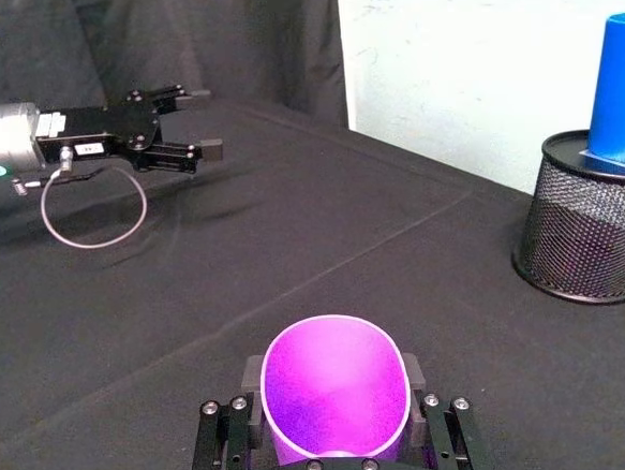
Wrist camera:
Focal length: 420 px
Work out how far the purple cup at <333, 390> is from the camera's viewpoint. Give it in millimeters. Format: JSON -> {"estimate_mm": 171}
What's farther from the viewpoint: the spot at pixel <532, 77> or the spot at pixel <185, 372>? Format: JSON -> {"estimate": "spot at pixel <532, 77>"}
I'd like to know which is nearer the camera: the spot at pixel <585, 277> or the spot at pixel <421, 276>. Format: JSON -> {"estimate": "spot at pixel <585, 277>"}
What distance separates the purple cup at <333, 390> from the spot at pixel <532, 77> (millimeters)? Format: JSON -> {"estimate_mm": 661}
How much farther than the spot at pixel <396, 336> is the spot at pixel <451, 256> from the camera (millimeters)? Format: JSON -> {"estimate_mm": 70}
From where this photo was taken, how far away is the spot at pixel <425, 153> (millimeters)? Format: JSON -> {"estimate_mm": 910}
